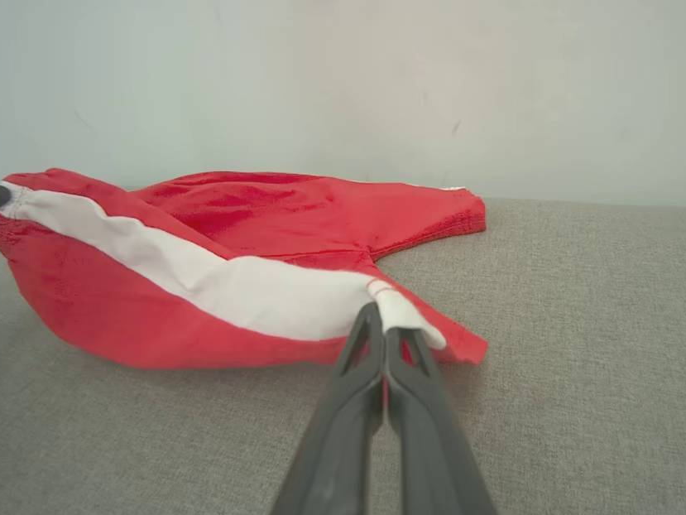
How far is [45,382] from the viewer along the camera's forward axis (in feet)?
0.82

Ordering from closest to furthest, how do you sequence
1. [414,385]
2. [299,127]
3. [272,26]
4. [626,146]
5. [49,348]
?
1. [414,385]
2. [49,348]
3. [626,146]
4. [272,26]
5. [299,127]

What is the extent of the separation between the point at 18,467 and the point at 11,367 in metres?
0.08

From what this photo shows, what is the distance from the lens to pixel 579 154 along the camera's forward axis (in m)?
0.40

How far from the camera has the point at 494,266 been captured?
25.2 cm

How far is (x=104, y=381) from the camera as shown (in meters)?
0.24

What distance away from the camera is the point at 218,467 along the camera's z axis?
0.19 m

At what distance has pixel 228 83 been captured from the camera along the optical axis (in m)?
0.52

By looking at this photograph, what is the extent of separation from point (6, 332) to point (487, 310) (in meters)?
0.32

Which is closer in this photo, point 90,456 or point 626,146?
point 90,456

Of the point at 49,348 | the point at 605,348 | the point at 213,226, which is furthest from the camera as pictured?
the point at 213,226

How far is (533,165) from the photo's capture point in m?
0.43

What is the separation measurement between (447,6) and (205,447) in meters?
0.40

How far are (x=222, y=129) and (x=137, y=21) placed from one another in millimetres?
147

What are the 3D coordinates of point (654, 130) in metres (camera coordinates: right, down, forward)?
(0.303, -0.125, 0.357)

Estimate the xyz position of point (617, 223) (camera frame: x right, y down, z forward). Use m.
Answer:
(0.199, -0.025, 0.270)

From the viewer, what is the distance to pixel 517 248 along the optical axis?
263mm

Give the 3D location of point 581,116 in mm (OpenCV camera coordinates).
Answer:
(238, -142, 379)

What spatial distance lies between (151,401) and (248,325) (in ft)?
0.28

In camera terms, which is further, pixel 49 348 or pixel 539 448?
pixel 49 348

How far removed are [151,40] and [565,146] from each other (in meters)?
0.50

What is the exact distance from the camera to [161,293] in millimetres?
218
